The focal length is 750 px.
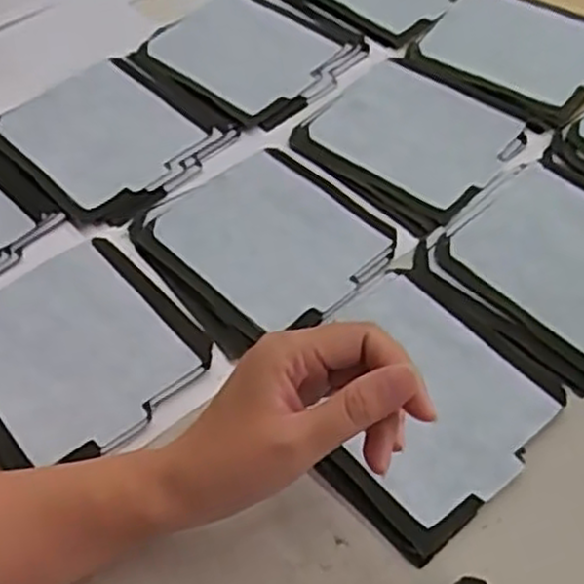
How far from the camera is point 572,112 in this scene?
1.854ft

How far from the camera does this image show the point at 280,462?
313 millimetres

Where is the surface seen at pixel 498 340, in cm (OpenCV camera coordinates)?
(12.3, 3.0, 45.0)

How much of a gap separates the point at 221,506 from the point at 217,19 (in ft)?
1.43

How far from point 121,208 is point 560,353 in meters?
0.30

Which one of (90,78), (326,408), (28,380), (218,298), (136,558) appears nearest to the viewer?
(326,408)

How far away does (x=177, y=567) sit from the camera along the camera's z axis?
363 mm

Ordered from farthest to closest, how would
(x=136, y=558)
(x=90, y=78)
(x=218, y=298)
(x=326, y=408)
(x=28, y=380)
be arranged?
(x=90, y=78)
(x=218, y=298)
(x=28, y=380)
(x=136, y=558)
(x=326, y=408)

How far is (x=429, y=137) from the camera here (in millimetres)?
545

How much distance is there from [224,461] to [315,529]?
0.09 m

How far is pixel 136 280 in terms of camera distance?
19.00 inches

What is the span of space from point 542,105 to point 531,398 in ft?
0.83

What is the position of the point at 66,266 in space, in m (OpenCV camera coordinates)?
(-0.145, -0.016, 0.487)

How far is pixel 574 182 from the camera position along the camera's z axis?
524mm

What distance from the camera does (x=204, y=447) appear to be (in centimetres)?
31.9

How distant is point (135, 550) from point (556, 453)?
22.7 cm

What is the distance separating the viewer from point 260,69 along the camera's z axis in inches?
23.34

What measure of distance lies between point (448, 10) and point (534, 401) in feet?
1.22

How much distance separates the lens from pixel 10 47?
626mm

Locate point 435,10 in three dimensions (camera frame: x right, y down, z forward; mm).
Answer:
(118, -230, 643)

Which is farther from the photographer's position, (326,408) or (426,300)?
(426,300)

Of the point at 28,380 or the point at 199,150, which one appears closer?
the point at 28,380

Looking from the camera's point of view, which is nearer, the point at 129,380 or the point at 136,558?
the point at 136,558
